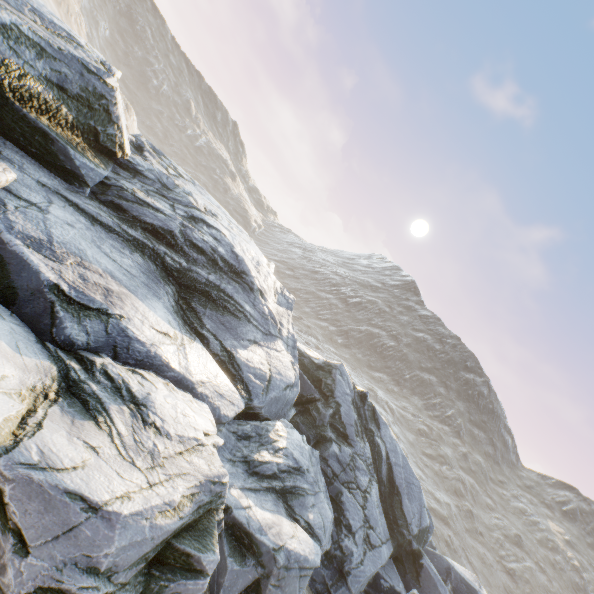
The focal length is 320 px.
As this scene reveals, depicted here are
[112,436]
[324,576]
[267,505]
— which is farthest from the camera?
[324,576]

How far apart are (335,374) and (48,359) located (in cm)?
1764

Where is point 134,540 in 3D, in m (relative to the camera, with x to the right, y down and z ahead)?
(-2.62, 3.93, 5.31)

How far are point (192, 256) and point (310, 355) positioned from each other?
13.3 metres

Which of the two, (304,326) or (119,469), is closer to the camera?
(119,469)

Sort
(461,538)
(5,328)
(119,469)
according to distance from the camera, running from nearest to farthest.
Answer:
(119,469)
(5,328)
(461,538)

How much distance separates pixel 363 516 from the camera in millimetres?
17027

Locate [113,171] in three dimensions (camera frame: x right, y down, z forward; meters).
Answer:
(-8.08, -5.55, 14.20)

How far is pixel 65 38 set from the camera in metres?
12.5

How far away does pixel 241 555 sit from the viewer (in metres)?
10.2

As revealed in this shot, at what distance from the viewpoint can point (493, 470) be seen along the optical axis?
78.6 metres

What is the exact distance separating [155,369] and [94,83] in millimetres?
10938

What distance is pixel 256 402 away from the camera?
1317cm

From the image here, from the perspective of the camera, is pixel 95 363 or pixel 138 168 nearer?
pixel 95 363

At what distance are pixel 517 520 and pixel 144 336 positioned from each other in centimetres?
8789

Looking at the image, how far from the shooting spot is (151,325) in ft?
33.5

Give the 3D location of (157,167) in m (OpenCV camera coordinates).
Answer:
(-7.78, -7.25, 17.93)

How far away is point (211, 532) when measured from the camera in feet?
24.4

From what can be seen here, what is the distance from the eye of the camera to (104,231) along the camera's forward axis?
11593mm

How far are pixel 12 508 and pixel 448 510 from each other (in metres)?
58.5

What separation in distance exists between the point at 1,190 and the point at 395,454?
79.1 ft

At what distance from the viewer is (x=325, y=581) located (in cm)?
1489

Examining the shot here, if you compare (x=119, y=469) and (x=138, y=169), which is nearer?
(x=119, y=469)
